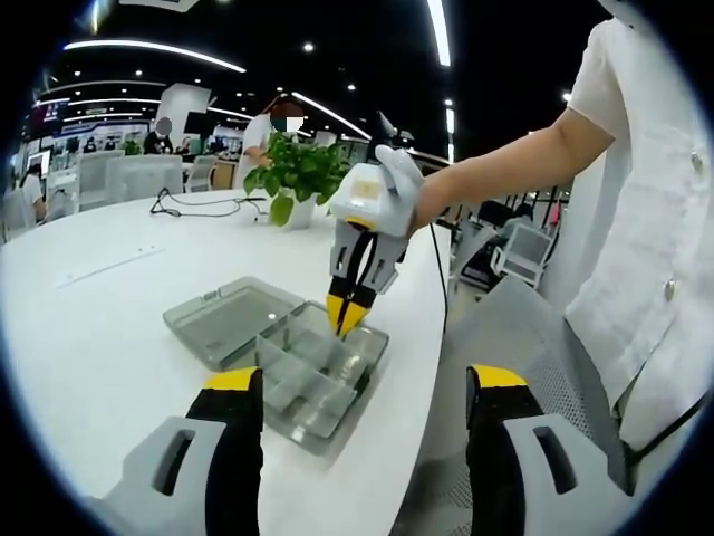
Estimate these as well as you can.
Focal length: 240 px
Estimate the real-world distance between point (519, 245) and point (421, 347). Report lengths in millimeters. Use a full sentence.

Between point (519, 245) and point (421, 347), the distance is 2169 mm.

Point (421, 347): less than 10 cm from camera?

No

